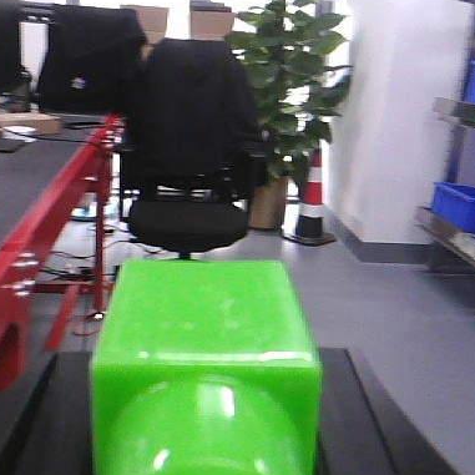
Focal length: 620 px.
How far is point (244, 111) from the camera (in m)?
3.134
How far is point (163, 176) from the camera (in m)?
3.140
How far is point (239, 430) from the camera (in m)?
0.081
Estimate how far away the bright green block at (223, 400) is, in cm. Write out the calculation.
Physical size ~ 3.2 cm
Opposite edges: (91, 399), (319, 402)
Size in pixels = sqrt((319 - 91)**2 + (402 - 399)**2) = 228 px
Distance from the camera = focal length * physical size / size in pixels = 620 * 3.2 / 228 = 8.7 cm
